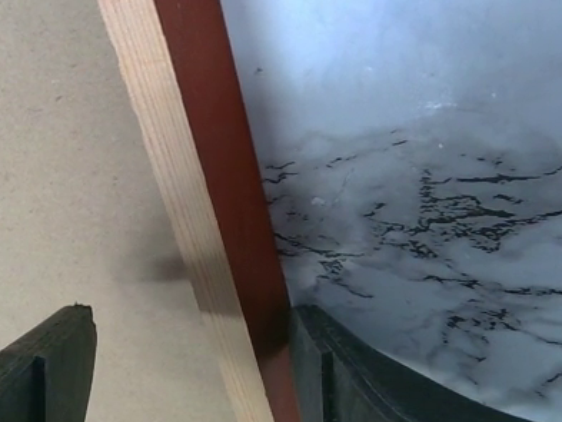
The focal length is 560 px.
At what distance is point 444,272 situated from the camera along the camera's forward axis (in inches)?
4.85

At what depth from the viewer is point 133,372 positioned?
0.188m

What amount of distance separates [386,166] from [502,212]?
0.023 meters

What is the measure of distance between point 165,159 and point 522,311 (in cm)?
7.9

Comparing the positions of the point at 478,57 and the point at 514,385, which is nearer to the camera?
the point at 478,57

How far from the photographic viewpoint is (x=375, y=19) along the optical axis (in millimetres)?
102

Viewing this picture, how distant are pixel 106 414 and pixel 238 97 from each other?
148 millimetres

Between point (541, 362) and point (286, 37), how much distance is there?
0.281ft

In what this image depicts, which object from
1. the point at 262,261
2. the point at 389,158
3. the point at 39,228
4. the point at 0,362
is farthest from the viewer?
the point at 39,228

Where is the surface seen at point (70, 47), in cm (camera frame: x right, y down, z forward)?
(-4.9, -3.8, 12.9)

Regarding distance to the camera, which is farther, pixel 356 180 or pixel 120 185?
pixel 120 185

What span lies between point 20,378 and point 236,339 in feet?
0.194

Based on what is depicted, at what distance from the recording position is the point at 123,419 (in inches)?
8.16

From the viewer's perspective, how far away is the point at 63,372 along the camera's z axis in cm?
11.0

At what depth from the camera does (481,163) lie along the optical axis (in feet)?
0.351

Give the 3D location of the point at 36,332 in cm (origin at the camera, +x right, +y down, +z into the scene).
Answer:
(-5.2, 2.6, 11.3)

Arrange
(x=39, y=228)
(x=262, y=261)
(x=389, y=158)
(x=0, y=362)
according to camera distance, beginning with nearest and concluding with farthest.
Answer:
1. (x=0, y=362)
2. (x=389, y=158)
3. (x=262, y=261)
4. (x=39, y=228)

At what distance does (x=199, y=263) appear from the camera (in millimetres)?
129

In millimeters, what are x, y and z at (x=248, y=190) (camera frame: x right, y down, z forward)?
(-8, -5, 130)

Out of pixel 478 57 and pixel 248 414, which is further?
pixel 248 414

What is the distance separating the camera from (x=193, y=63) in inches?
4.32

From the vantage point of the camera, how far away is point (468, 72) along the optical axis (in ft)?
0.328

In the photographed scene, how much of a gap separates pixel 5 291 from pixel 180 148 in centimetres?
12.0
